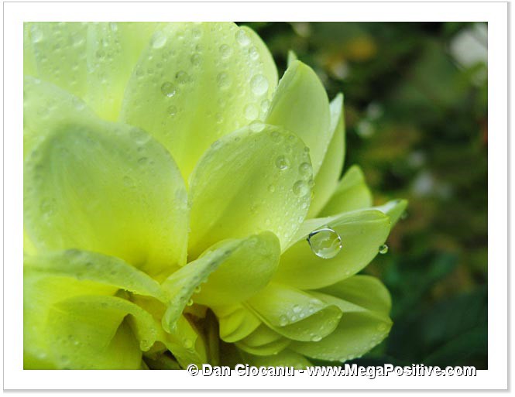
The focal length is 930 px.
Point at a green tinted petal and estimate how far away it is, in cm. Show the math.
Pixel: (106, 196)
Endpoints: (25, 159), (185, 233)
Size in pixels = √((185 − 25)² + (233 − 159)²) = 176 px
Real size ≈ 2.3 cm
Depth = focal length × real size ÷ size in pixels = 930 × 2.3 ÷ 176 = 12.2 cm
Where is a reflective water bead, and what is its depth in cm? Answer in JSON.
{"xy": [324, 243], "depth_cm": 13.4}
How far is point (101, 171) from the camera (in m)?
0.121
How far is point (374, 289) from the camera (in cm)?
14.9
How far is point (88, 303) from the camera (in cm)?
12.3
